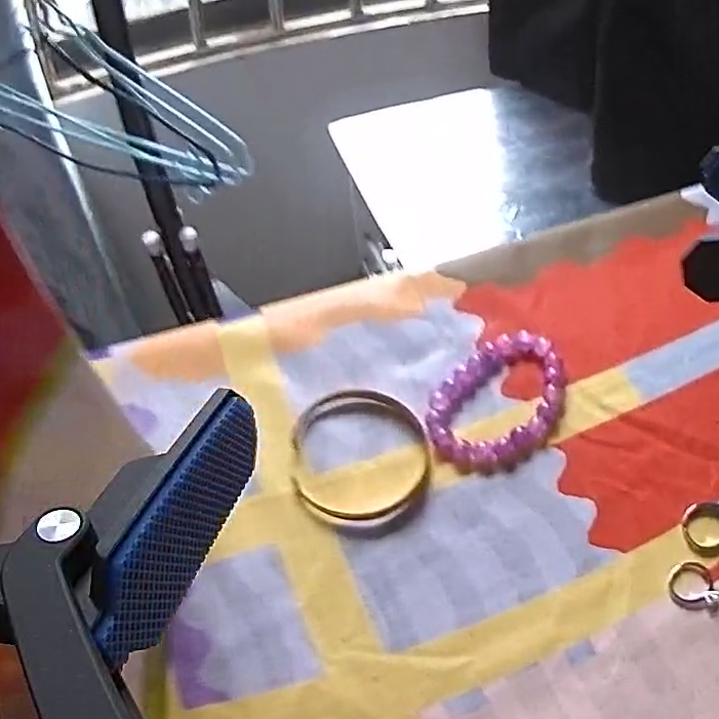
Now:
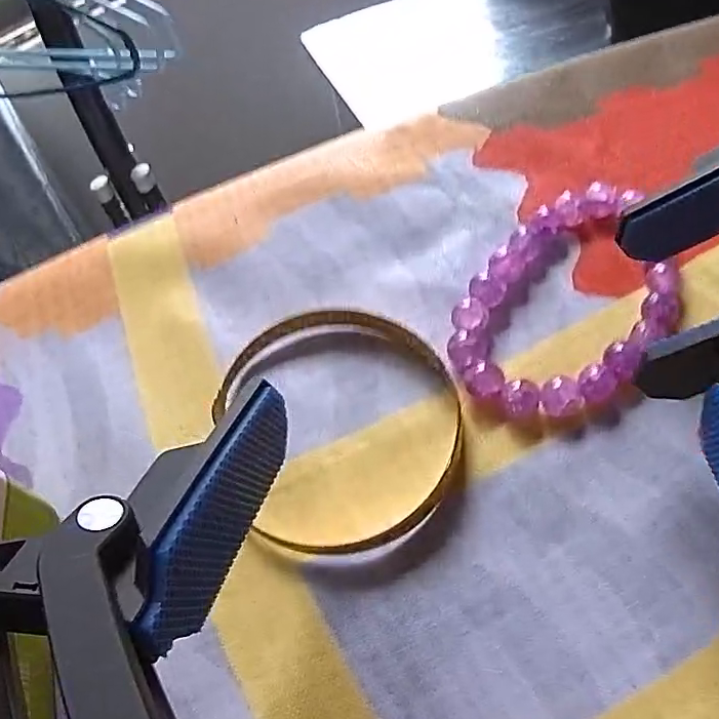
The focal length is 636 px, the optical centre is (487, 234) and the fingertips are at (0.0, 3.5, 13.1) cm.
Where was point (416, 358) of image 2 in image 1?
[407, 422]
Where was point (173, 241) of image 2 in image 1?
[263, 334]
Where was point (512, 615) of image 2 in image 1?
[442, 562]
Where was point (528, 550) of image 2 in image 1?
[456, 529]
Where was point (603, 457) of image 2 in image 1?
[503, 487]
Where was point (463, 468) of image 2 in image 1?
[425, 483]
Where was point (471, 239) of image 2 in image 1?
[446, 356]
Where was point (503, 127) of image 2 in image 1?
[475, 284]
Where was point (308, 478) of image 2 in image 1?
[342, 479]
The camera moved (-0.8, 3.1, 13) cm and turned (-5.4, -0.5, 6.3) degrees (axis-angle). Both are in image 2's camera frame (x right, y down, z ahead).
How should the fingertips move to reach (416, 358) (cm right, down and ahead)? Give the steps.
Same point in image 1: (407, 422)
Lens distortion: too large to triangulate
Depth ≈ 16.0 cm
Right of the camera = (x - centre x) · depth / focal length = (416 - 487) · 16.0 / 636 = -1.8 cm
Down from the camera = (y - centre y) · depth / focal length = (358 - 234) · 16.0 / 636 = 3.1 cm
From the fingertips = (right, down, depth) - fingertips = (-1.8, 3.1, 16.0) - (0.0, 3.5, 13.1) = (-1.8, -0.4, 2.9) cm
Between the fingers? no
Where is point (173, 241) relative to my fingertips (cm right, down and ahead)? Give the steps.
Same point in image 1: (263, 334)
Lens distortion: too large to triangulate
Depth ≈ 18.3 cm
Right of the camera ≈ -9.9 cm
Down from the camera ≈ 0.2 cm
From the fingertips = (right, down, depth) - fingertips = (-9.9, 0.2, 18.3) - (0.0, 3.5, 13.1) = (-9.9, -3.3, 5.2) cm
Between the fingers? no
